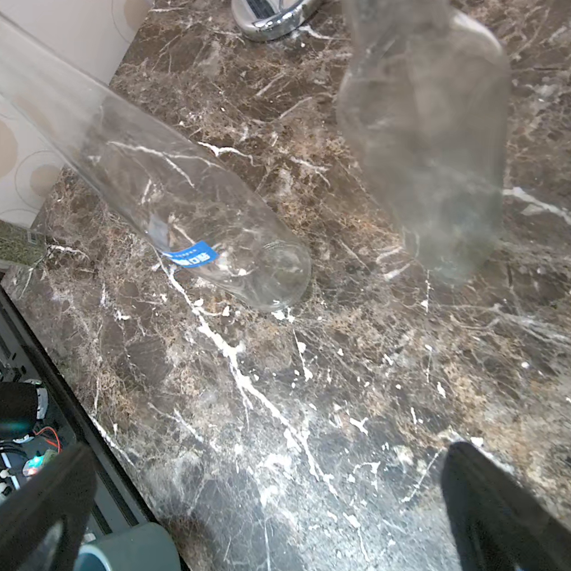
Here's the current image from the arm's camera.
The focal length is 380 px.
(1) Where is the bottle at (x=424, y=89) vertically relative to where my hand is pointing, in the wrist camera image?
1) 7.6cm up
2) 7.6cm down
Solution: 1)
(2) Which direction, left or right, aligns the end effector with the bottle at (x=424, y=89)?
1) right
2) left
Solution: 1)
